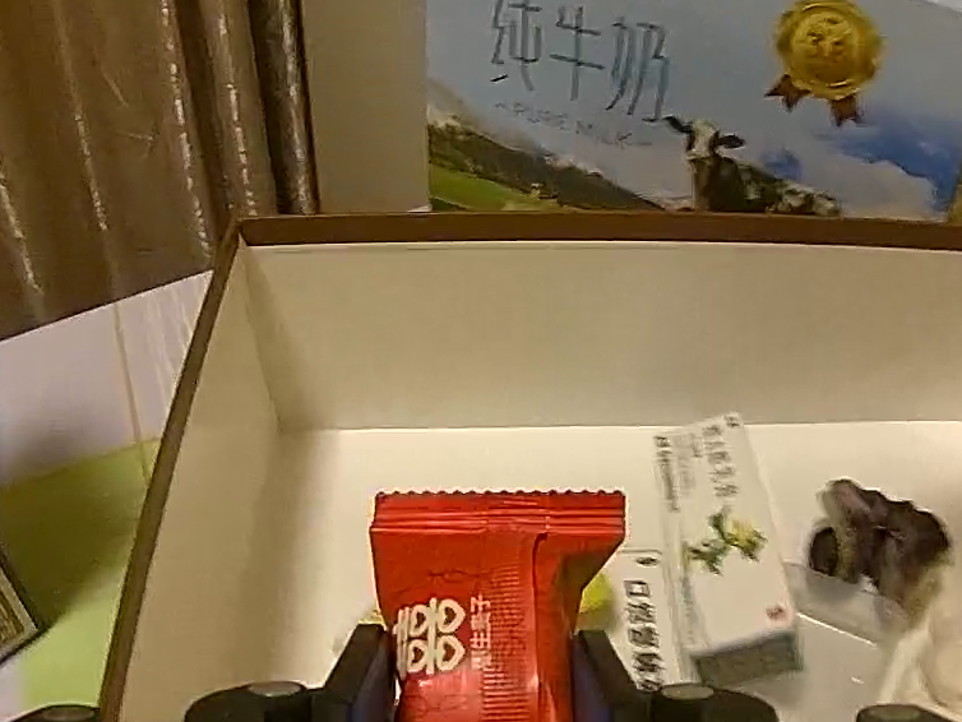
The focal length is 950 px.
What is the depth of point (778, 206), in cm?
42.7
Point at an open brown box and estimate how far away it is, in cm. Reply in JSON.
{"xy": [204, 375], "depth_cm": 31.2}
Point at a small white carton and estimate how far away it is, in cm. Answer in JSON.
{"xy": [721, 554], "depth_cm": 32.6}
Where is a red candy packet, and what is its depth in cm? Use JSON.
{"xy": [491, 656], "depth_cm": 14.4}
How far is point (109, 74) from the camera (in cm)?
123.6
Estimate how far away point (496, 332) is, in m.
0.393
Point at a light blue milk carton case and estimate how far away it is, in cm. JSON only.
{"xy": [715, 44], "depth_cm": 39.0}
